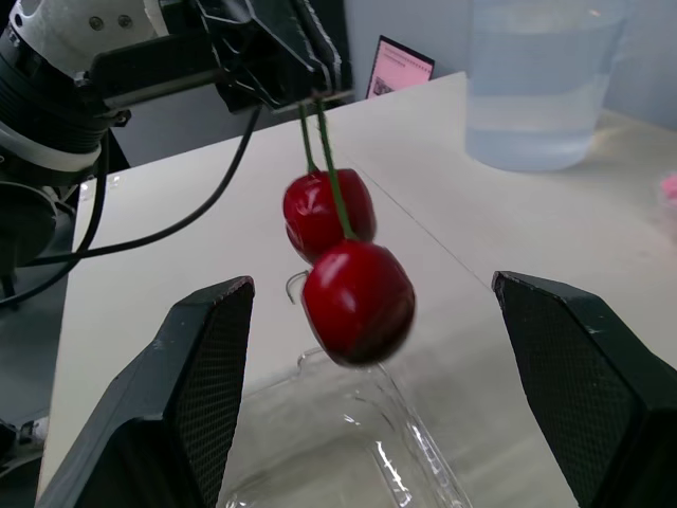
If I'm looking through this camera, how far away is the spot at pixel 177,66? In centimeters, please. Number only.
14
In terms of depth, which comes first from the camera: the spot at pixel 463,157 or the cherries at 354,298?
cherries at 354,298
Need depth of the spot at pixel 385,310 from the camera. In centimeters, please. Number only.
9
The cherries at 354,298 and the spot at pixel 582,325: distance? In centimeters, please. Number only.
4
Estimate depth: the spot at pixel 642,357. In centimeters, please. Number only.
6
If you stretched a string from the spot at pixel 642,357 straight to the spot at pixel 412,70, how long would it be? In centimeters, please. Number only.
101
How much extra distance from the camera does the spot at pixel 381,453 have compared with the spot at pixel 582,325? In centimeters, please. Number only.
21
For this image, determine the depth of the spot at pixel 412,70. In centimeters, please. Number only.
96
